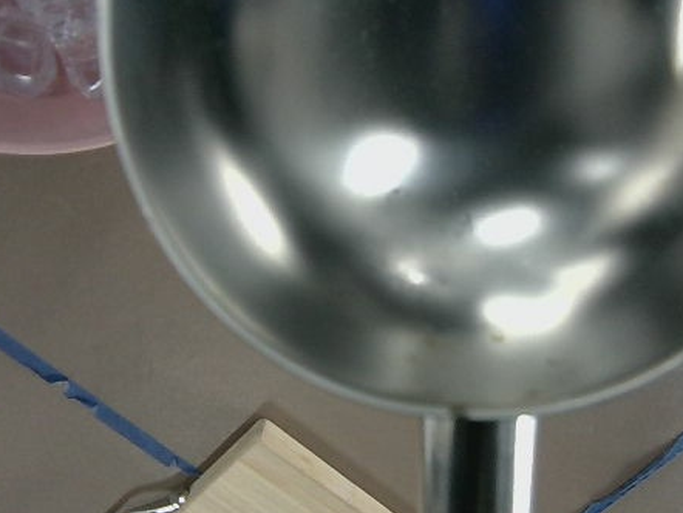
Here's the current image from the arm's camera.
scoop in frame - yes
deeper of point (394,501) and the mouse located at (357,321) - no mouse visible
